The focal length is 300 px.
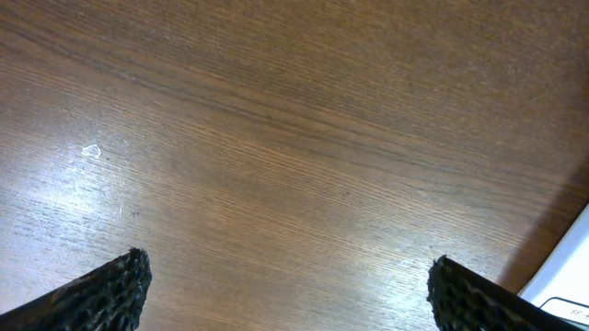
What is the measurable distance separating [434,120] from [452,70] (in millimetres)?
32

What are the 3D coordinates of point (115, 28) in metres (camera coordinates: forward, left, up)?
(0.184, 0.112, 0.086)

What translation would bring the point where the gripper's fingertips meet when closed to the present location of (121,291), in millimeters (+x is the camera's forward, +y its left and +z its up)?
(-11, 49, -2)

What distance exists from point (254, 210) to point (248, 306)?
0.094 metres

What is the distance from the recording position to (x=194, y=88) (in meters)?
0.195

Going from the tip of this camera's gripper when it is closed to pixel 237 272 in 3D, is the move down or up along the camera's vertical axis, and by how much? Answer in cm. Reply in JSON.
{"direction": "down", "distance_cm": 5.3}

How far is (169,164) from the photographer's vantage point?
0.213m

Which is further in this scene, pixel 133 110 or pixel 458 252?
pixel 458 252

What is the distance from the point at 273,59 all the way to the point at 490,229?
0.651ft

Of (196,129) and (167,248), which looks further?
(167,248)

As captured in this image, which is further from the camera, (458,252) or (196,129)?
(458,252)

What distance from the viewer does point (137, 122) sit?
0.204 m

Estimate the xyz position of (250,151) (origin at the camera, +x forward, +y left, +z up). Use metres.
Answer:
(0.208, 0.031, 0.010)

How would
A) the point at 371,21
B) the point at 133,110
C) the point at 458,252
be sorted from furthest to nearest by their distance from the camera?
the point at 458,252 → the point at 133,110 → the point at 371,21

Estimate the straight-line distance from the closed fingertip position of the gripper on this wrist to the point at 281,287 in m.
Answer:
0.166

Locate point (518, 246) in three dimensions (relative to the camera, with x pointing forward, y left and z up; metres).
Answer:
(0.225, -0.170, -0.062)

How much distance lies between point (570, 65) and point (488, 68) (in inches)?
1.92

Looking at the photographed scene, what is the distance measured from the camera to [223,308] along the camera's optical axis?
0.842 ft

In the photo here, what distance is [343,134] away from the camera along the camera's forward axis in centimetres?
20.1

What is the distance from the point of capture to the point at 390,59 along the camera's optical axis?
184mm

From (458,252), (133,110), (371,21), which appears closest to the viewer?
(371,21)

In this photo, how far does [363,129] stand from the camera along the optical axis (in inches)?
7.85

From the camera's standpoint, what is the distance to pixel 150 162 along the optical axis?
213 mm

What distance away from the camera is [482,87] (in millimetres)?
187

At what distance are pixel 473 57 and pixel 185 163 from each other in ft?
0.658

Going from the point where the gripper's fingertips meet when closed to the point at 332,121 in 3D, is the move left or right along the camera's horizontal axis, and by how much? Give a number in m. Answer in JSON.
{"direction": "right", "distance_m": 0.026}

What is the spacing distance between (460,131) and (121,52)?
0.226 meters
